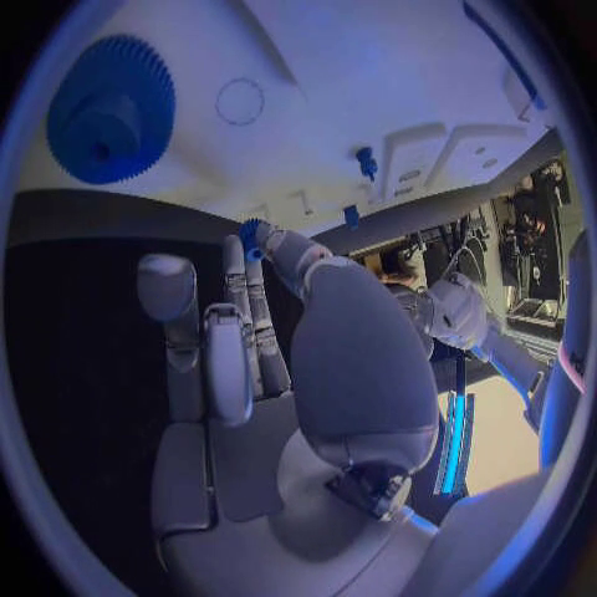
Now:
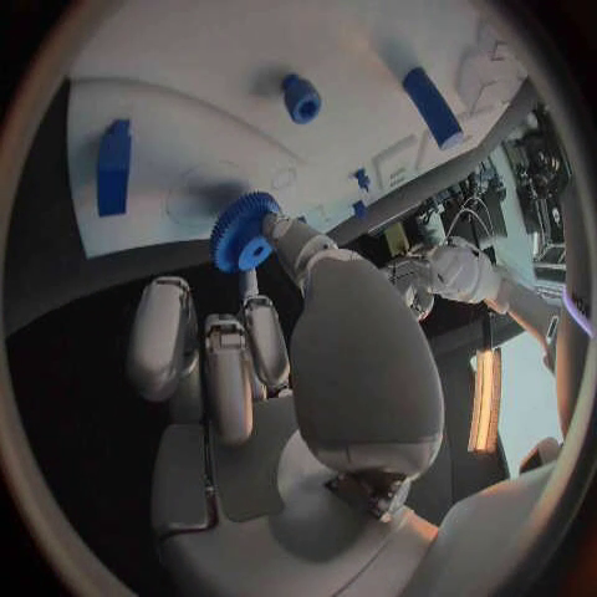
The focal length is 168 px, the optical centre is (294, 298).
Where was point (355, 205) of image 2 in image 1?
[346, 210]
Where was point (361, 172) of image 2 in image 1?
[367, 151]
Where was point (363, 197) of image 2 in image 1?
[361, 197]
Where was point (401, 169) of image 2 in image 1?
[415, 172]
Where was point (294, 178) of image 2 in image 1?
[266, 114]
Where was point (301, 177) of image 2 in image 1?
[279, 117]
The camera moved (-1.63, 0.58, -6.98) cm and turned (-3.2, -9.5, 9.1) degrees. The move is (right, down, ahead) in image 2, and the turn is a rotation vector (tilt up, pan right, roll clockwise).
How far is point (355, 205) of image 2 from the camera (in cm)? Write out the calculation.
Same point in image 1: (346, 210)
Lens distortion: too large to triangulate
Depth ≈ 26.4 cm
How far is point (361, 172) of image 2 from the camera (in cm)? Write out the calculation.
Same point in image 1: (367, 151)
Lens distortion: too large to triangulate
Depth ≈ 16.3 cm
